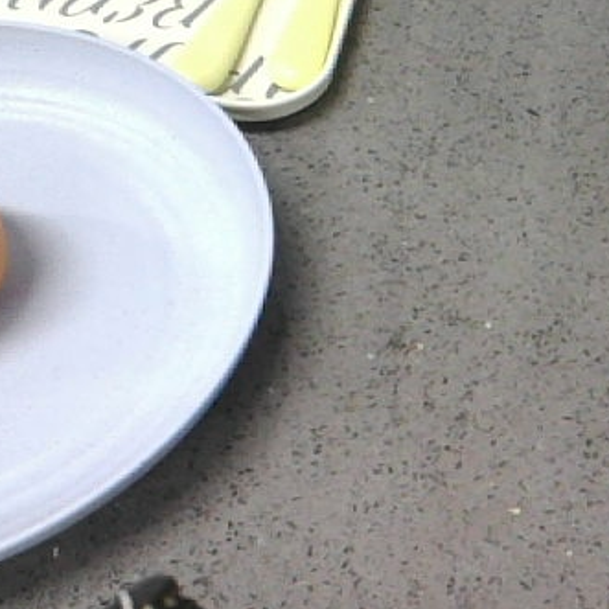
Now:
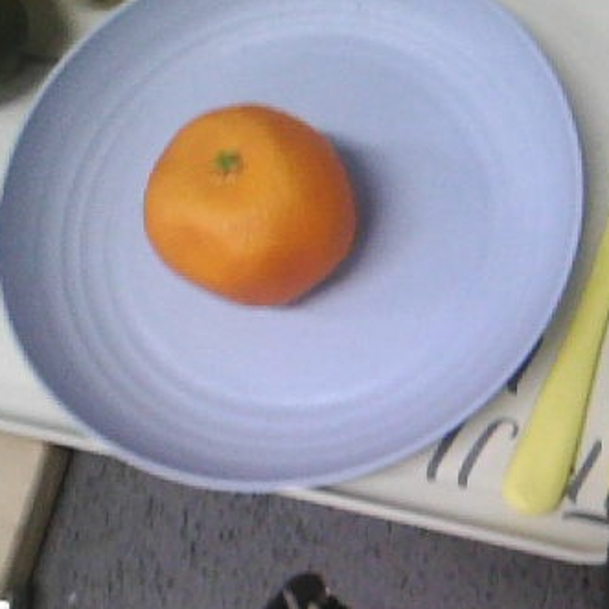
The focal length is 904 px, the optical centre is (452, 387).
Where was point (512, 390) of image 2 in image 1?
[187, 23]
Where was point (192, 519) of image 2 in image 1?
out of view
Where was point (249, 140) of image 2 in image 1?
out of view
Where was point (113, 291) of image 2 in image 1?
out of view
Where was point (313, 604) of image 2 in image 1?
on the gripper
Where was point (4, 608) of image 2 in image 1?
out of view
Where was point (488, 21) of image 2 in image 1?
out of view
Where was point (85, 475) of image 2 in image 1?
out of view
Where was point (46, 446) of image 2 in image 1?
out of view
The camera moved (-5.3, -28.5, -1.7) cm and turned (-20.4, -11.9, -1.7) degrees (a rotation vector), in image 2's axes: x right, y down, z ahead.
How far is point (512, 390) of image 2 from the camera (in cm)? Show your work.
Match in image 1: (187, 23)
Lens distortion: small
Corrected for the turn = (187, 23) rotated by (20.4, 11.9, 1.7) degrees = (362, -415)
Parallax in y = -415 - 390 = -805 px
Pixels from centre = -415 - 387 = -802 px
Depth = (focal length * move down - pixels from centre * move ahead) / parallax = (904 * (-28.5) - (-802) * (-1.7)) / (-805) = (-25764 - 1363.4) / (-805) = -27127.4 / (-805) = 33.7 cm
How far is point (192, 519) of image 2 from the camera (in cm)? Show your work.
Match in image 1: out of view, so can't triangulate
Depth ~ 34.5 cm
